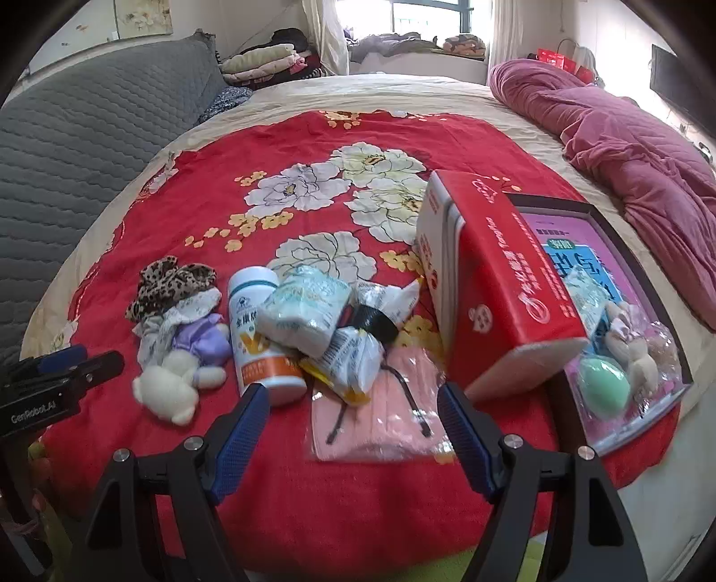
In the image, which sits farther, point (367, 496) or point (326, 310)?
point (326, 310)

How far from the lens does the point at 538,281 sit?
14.0 centimetres

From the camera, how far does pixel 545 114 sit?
547 mm

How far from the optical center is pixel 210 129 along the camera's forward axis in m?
0.70

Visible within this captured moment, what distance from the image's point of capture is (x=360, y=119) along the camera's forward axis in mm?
517

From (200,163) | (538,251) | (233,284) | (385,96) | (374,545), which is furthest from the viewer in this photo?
(385,96)

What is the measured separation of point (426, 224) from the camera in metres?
0.23

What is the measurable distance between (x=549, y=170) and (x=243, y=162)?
605 millimetres

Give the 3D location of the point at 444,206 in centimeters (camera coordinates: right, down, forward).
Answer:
(6.9, -8.2, 19.2)

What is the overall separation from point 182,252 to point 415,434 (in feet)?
1.09

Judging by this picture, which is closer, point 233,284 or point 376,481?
point 376,481

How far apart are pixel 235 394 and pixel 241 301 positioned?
72 millimetres

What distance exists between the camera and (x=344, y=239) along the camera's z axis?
279mm

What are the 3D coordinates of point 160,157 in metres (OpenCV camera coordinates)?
(-0.610, -0.487, 0.596)

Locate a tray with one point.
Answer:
[627,251]

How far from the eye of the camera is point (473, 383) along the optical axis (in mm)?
154

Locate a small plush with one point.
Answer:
(636, 354)

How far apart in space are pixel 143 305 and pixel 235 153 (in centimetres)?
43.3

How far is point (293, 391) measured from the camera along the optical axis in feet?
0.59
